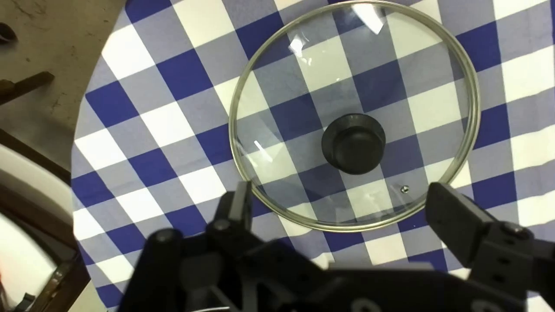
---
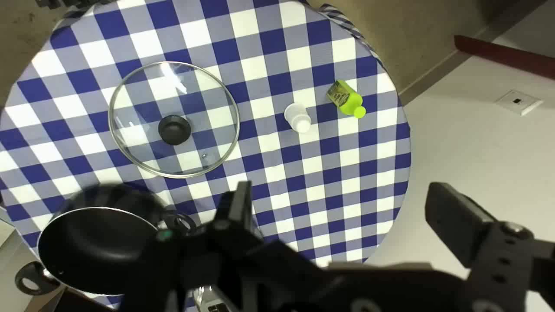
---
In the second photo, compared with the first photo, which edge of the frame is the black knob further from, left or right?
right
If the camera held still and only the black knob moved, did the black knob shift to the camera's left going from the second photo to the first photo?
no
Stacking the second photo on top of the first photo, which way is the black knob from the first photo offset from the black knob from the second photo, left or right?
right
